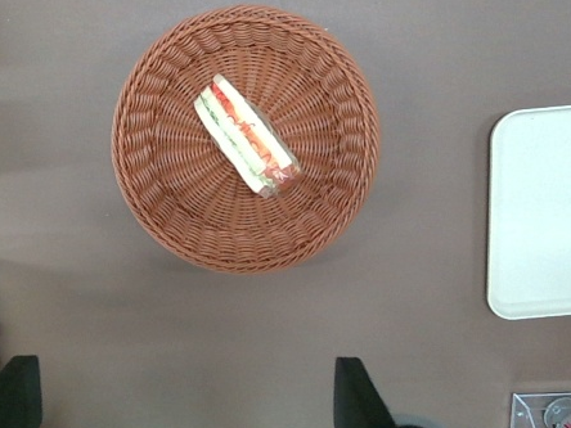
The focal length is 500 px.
Required end-effector translation to the sandwich?
A. 1.4 in right, 2.5 in up and 13.9 in forward
B. 1.4 in right, 2.5 in down and 13.9 in forward
C. 1.4 in left, 2.5 in down and 13.9 in forward
D. 1.4 in left, 2.5 in up and 13.9 in forward
Answer: A
